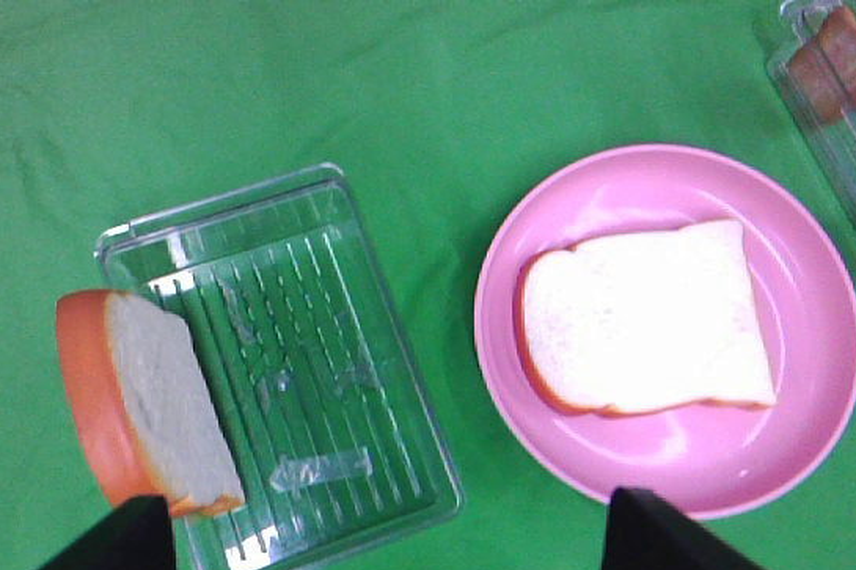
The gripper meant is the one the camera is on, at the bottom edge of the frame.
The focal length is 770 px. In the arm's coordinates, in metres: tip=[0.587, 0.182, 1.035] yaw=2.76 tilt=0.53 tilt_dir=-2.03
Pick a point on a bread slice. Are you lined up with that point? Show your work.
Bread slice: pixel (638, 322)
Going straight down, the gripper lands at: (346, 491)
Error right in the image ~ 0.156 m
Error up in the image ~ 0.093 m
Image right, in the arm's axes = (cos(yaw), sin(yaw)) = (cos(2.76), sin(2.76)) = (-0.928, 0.372)
Image up, in the arm's axes = (-sin(yaw), cos(yaw)) = (-0.372, -0.928)
Move = error right * image right + error up * image up = 0.156 * (-0.928, 0.372) + 0.093 * (-0.372, -0.928) = (-0.179, -0.028) m
Target = tip + move = (0.587, 0.182) + (-0.179, -0.028) = (0.408, 0.154) m
Distance to move = sqrt((-0.179)**2 + (-0.028)**2) = 0.181 m
Lined up (within 0.02 m)? 0.181 >= 0.02, so no
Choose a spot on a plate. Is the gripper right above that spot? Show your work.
Plate: pixel (720, 462)
Going straight down, the gripper lands at: (346, 491)
Error right in the image ~ 0.204 m
Error up in the image ~ 0.018 m
Image right, in the arm's axes = (cos(yaw), sin(yaw)) = (cos(2.76), sin(2.76)) = (-0.928, 0.372)
Image up, in the arm's axes = (-sin(yaw), cos(yaw)) = (-0.372, -0.928)
Move = error right * image right + error up * image up = 0.204 * (-0.928, 0.372) + 0.018 * (-0.372, -0.928) = (-0.196, 0.059) m
Target = tip + move = (0.587, 0.182) + (-0.196, 0.059) = (0.391, 0.241) m
Distance to move = sqrt((-0.196)**2 + 0.059**2) = 0.205 m
Lined up (within 0.02 m)? 0.205 >= 0.02, so no
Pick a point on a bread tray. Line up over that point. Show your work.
Bread tray: pixel (266, 266)
Going straight down, the gripper lands at: (346, 491)
Error right in the image ~ -0.048 m
Error up in the image ~ 0.126 m
Image right, in the arm's axes = (cos(yaw), sin(yaw)) = (cos(2.76), sin(2.76)) = (-0.928, 0.372)
Image up, in the arm's axes = (-sin(yaw), cos(yaw)) = (-0.372, -0.928)
Move = error right * image right + error up * image up = -0.048 * (-0.928, 0.372) + 0.126 * (-0.372, -0.928) = (-0.002, -0.135) m
Target = tip + move = (0.587, 0.182) + (-0.002, -0.135) = (0.585, 0.047) m
Distance to move = sqrt((-0.002)**2 + (-0.135)**2) = 0.135 m
Already lined up (within 0.02 m)? 0.135 >= 0.02, so no
